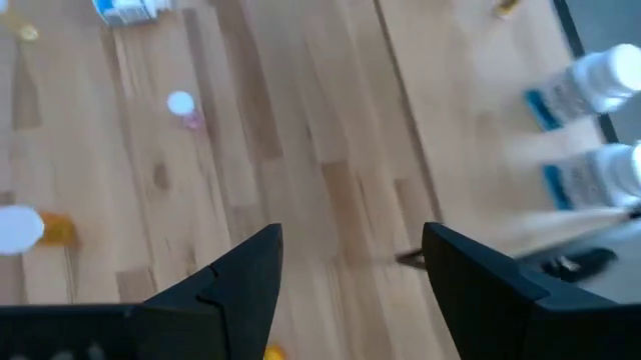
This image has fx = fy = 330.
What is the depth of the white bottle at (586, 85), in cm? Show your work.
True size ≈ 4.9 cm
Edges: (578, 59), (596, 114)
Size in the image = √((596 - 578)² + (114 - 59)²) = 58 px
Distance = focal length × true size / size in the image = 330 × 4.9 / 58 = 27.9 cm
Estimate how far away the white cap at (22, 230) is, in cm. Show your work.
True size ≈ 4.3 cm
Edges: (22, 206), (22, 252)
Size in the image = 252 - 206 = 46 px
Distance = focal length × true size / size in the image = 330 × 4.3 / 46 = 30.8 cm
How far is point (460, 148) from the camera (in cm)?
30.7
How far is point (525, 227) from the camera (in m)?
0.306
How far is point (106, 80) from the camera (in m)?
0.401
